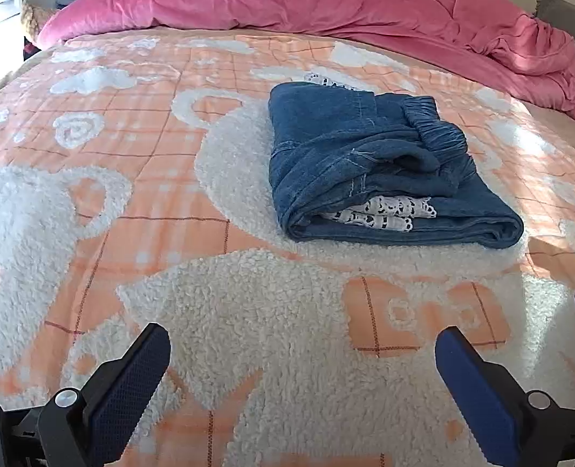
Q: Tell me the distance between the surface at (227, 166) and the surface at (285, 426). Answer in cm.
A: 18.9
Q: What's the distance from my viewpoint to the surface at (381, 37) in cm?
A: 71.4
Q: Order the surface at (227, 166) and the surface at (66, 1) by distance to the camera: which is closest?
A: surface at (227, 166)
